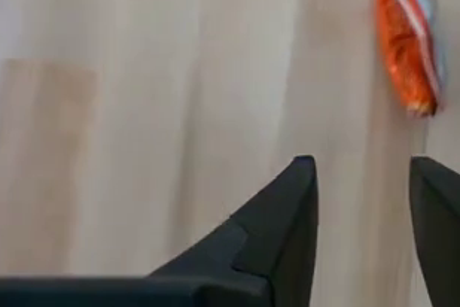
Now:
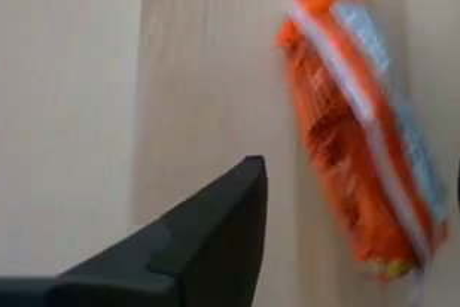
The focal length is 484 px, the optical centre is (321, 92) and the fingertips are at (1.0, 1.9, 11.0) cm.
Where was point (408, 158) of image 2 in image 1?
[436, 59]
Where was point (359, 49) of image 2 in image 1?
[418, 5]
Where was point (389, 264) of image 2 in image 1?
[422, 104]
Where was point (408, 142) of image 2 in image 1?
[436, 51]
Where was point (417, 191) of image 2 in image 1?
[438, 75]
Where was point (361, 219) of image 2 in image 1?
[410, 84]
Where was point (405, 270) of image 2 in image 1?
[429, 107]
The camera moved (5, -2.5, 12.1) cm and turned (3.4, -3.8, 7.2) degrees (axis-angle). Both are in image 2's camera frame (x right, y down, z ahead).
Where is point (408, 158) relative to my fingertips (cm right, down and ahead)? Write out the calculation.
Match in image 1: (436, 59)
Lens distortion: small
Without the rotation = (436, 59) rotated by (-3.4, 3.8, -7.2) degrees = (467, 71)
Disparity in y = 71 − 158 = -87 px
Pixels from centre = 71 − 92 = -21 px
Depth = (focal length × move down − pixels from centre × move ahead) ÷ disparity = (484 × (-2.5) − (-21) × 12.1) ÷ (-87) = (-1210 − (-254.1)) ÷ (-87) = -955.9 ÷ (-87) = 11.0 cm
Right of the camera = (x − centre x) × depth ÷ focal length = (408 − 321) × 11.0 ÷ 484 = 2.0 cm
Down from the camera = (y − centre y) × depth ÷ focal length = (158 − 92) × 11.0 ÷ 484 = 1.5 cm
Offset = (right, down, depth) − fingertips = (2.0, 1.5, 11.0) − (1.0, 1.9, 11.0) = (1.0, -0.4, 0.0) cm
Between the fingers? yes
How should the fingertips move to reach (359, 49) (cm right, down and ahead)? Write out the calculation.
Match in image 1: (418, 5)
Lens distortion: small
Without the rotation = (418, 5) rotated by (-3.4, 3.8, -7.2) degrees = (441, 20)
Disparity in x = 441 − 359 = 82 px
Pixels from centre = 441 − 321 = 120 px
Depth = (focal length × move right − pixels from centre × move ahead) ÷ disparity = (484 × 5 − 120 × 12.1) ÷ 82 = (2420 − 1452) ÷ 82 = 968 ÷ 82 = 11.8 cm
Right of the camera = (x − centre x) × depth ÷ focal length = (359 − 321) × 11.8 ÷ 484 = 0.9 cm
Down from the camera = (y − centre y) × depth ÷ focal length = (49 − 92) × 11.8 ÷ 484 = -1.0 cm
Offset = (right, down, depth) − fingertips = (0.9, -1.0, 11.8) − (1.0, 1.9, 11.0) = (-0.1, -2.9, 0.8) cm
Between the fingers? no
